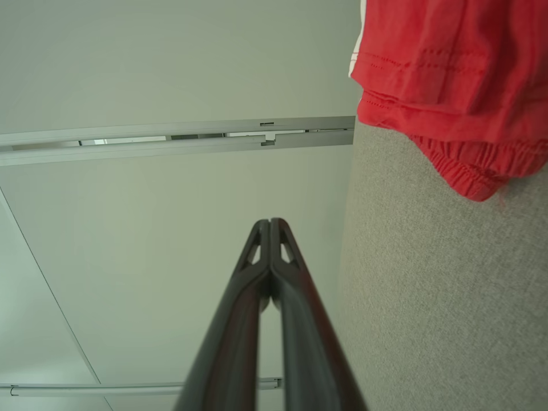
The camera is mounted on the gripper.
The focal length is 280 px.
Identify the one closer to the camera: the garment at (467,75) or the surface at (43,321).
The garment at (467,75) is closest.
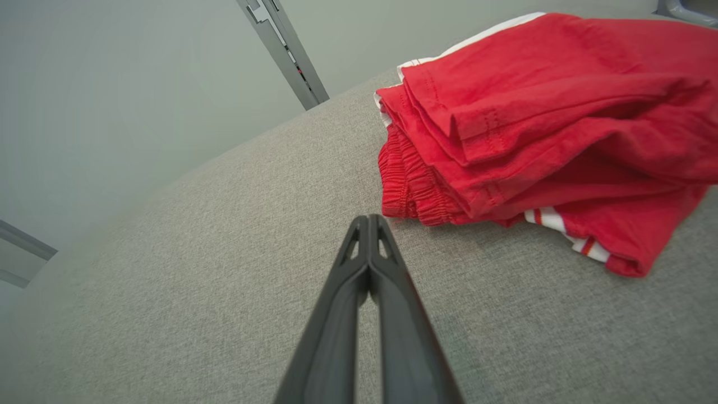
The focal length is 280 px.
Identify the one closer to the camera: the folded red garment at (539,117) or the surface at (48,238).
The folded red garment at (539,117) is closest.
